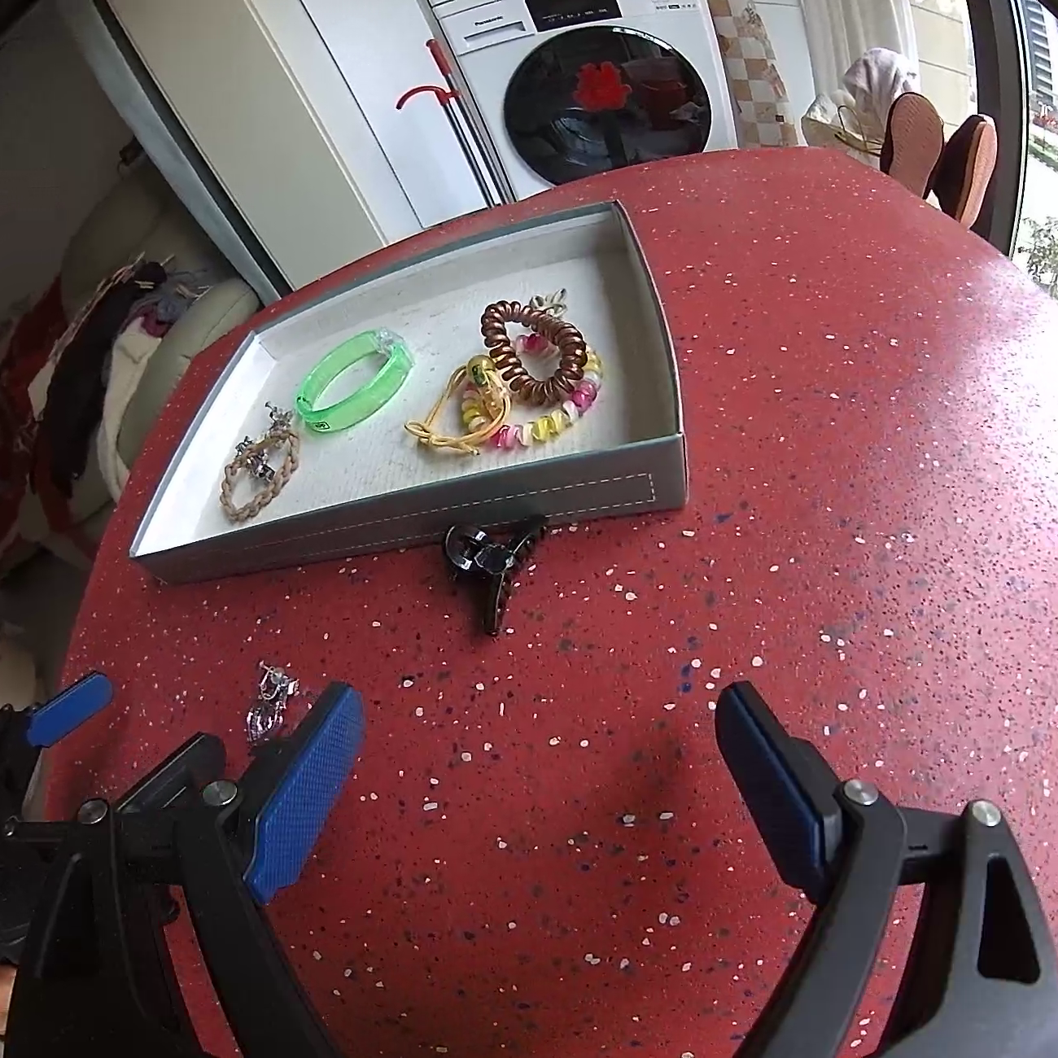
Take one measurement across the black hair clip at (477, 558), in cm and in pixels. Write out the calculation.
Physical size: about 2.5 cm
Edges: (443, 542), (514, 575)
Apparent size = sqrt((514 - 443)^2 + (575 - 542)^2) = 78 px
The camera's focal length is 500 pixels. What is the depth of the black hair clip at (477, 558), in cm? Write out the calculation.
Depth = focal length * physical size / apparent size = 500 * 2.5 / 78 = 16.0 cm
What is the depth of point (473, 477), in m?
0.153
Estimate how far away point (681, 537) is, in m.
0.162
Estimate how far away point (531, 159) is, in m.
0.932
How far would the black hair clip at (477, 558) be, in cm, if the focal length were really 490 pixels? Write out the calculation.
Depth = focal length * physical size / apparent size = 490 * 2.5 / 78 = 15.7 cm
